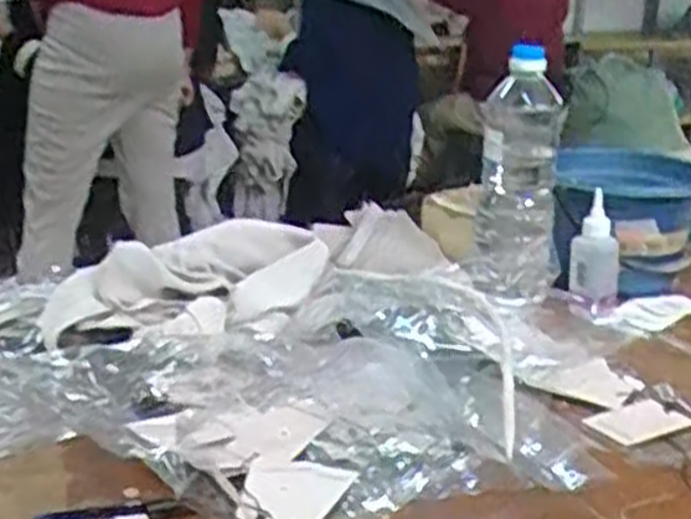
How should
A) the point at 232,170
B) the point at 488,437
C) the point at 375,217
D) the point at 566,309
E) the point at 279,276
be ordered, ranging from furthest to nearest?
the point at 232,170 → the point at 375,217 → the point at 566,309 → the point at 279,276 → the point at 488,437

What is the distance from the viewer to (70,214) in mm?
2143

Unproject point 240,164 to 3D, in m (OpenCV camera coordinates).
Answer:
(-0.301, -0.271, 2.758)

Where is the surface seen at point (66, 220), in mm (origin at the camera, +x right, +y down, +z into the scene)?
(-603, -84, 2095)

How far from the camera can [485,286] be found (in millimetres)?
980

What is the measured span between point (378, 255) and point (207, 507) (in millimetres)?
451

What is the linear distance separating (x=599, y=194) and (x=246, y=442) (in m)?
0.44

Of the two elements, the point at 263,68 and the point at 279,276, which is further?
the point at 263,68

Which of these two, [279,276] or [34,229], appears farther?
[34,229]

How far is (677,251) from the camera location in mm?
1019

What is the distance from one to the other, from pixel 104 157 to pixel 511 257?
52.05 inches

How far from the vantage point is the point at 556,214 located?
0.95 m

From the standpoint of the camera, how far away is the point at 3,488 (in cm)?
66.2

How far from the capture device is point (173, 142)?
7.255 feet

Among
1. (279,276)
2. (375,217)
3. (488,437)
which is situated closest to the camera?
(488,437)

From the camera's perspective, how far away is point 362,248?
101.3 cm

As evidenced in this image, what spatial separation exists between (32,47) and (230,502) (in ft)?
5.18

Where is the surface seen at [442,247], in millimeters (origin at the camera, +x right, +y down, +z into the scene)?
(112, -14, 1113)

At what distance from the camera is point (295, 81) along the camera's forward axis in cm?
263.1

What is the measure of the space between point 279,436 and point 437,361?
157 mm

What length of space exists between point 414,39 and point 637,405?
79.10 inches

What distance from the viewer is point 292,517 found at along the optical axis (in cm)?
61.8

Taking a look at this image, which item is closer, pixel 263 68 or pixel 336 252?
pixel 336 252
